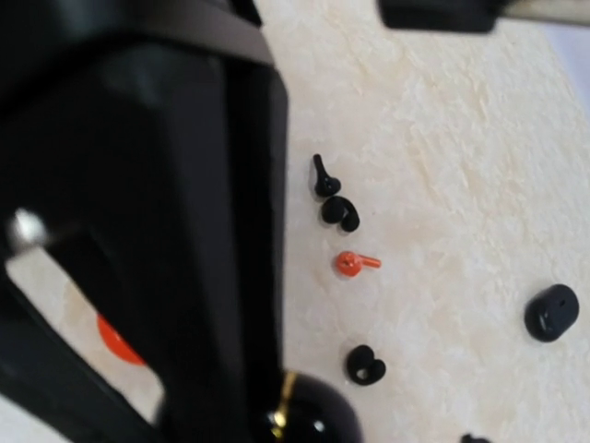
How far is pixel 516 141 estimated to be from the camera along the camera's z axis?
435 millimetres

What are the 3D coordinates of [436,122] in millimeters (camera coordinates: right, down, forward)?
(125, -85, 388)

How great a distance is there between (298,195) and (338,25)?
0.534 feet

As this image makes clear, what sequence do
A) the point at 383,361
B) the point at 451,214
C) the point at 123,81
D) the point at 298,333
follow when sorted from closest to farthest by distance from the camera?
1. the point at 123,81
2. the point at 298,333
3. the point at 383,361
4. the point at 451,214

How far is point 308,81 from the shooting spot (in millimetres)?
340

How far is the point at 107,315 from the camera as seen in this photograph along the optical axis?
9.8 cm

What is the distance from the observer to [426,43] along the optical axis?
416 mm

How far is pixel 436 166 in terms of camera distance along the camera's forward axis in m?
0.372

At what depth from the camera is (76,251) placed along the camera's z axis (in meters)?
0.094

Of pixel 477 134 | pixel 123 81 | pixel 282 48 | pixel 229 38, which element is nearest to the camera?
pixel 123 81

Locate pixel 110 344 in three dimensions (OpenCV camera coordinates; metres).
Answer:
(-0.090, 0.061, 0.222)

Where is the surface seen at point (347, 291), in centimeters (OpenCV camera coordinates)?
(3.7, 4.5, 30.3)

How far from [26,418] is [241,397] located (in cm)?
18.8

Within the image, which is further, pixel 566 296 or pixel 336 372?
pixel 566 296

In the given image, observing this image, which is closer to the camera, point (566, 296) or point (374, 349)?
point (374, 349)

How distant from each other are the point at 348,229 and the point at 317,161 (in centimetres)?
5.0

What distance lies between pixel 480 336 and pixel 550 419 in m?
0.111

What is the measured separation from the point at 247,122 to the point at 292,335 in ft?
0.691

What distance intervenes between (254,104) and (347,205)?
23.0 cm

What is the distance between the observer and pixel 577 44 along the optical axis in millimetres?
544

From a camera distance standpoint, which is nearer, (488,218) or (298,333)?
(298,333)

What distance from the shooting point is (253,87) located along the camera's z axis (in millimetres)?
86

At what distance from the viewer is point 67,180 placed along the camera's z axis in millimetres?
52
